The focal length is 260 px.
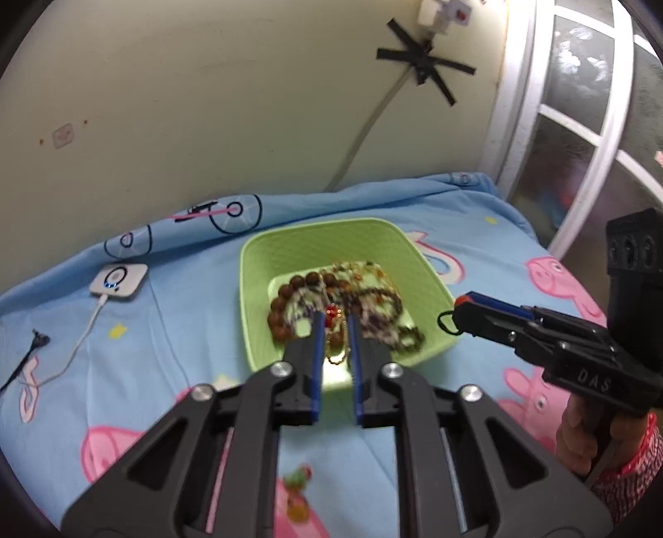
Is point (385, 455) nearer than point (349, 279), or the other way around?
point (385, 455)

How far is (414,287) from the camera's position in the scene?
0.817ft

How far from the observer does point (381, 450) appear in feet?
0.513

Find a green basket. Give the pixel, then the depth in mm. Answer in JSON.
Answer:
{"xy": [257, 257], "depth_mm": 252}

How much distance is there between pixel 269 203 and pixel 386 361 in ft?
0.888

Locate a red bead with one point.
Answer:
(331, 316)

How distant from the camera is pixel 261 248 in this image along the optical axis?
25.5cm

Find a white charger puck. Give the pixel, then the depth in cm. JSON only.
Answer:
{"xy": [118, 282], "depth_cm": 23.8}

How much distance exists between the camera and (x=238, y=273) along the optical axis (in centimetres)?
27.9

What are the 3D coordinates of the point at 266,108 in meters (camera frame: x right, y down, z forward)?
(-0.081, -0.185, 0.259)

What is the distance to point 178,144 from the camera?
0.768ft

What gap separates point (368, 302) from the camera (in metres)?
0.244

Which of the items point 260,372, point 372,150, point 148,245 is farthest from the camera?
point 372,150

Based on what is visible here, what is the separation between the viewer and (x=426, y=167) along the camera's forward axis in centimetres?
44.0

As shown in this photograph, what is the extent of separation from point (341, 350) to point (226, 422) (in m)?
0.151

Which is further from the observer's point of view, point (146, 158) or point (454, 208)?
point (454, 208)

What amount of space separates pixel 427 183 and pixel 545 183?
0.324 metres

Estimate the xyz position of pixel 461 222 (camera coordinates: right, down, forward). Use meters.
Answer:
(0.211, -0.066, 0.386)

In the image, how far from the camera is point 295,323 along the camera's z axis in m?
0.231

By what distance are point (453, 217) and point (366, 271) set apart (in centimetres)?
21.4
